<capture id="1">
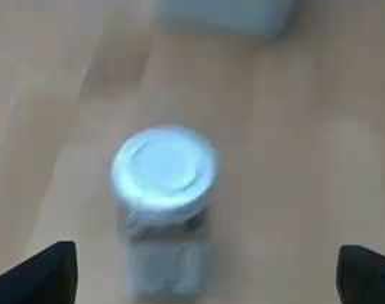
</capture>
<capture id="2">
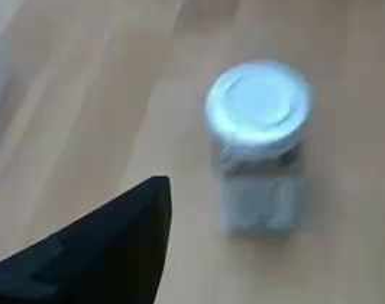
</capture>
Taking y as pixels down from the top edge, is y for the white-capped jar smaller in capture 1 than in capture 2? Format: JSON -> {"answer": "no"}
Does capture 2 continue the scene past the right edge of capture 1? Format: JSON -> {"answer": "no"}
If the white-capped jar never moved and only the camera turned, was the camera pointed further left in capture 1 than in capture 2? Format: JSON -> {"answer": "no"}
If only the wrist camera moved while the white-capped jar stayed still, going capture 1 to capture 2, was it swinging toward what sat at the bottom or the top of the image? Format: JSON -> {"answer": "the bottom"}
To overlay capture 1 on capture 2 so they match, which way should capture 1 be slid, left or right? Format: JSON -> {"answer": "right"}
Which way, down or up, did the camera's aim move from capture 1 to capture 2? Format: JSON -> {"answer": "down"}
